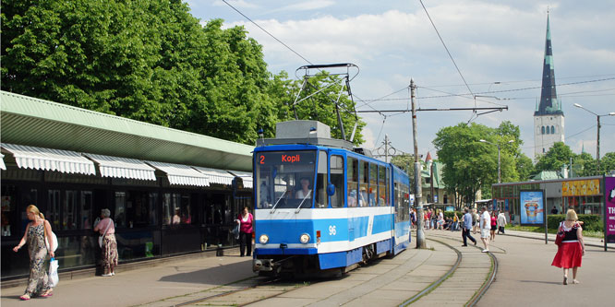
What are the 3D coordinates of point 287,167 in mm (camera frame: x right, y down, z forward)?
(-423, 295, 14320)

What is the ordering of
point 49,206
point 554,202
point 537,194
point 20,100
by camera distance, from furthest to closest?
point 554,202
point 537,194
point 49,206
point 20,100

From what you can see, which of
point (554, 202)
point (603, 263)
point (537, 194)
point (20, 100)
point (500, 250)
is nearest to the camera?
point (20, 100)

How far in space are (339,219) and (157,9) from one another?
24886 millimetres

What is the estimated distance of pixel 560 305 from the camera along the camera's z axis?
36.2 ft

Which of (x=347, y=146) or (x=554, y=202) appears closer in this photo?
(x=347, y=146)

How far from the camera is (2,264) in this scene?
43.6 ft

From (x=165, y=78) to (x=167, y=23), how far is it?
15.6ft

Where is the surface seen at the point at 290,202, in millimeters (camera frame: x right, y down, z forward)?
(-361, 1034, 14195)

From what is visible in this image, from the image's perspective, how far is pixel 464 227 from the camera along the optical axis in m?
28.4

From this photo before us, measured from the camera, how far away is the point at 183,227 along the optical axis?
2100cm

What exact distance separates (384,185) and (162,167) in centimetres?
618

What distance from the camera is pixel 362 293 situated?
12.7m

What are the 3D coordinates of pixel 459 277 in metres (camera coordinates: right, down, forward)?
(3.52, 2.89, 15.59)

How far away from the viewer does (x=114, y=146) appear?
1606 cm

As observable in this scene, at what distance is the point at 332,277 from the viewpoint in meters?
15.8

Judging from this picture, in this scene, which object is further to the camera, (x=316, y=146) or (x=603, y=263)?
(x=603, y=263)

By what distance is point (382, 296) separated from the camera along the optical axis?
12.2 m

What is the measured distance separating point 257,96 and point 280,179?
80.7 ft

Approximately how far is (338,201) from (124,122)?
531cm

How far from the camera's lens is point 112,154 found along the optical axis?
16453 mm

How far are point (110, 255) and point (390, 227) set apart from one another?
816 centimetres

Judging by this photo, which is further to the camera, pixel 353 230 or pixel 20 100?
pixel 353 230
